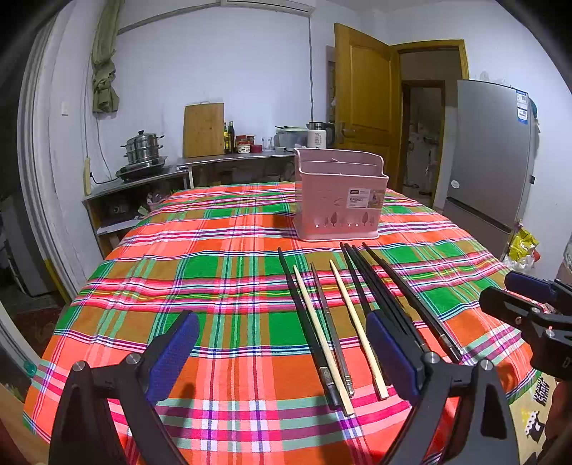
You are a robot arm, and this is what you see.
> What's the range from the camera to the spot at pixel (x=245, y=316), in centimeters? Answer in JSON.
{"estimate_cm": 22}
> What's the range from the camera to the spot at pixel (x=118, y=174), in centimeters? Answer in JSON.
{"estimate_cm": 101}
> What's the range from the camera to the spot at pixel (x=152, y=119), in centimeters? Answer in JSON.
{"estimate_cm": 126}
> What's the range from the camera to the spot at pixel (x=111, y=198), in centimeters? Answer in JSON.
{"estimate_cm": 114}
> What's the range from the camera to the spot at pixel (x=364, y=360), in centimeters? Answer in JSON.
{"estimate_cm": 17}
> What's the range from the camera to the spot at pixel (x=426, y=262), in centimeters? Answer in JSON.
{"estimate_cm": 30}
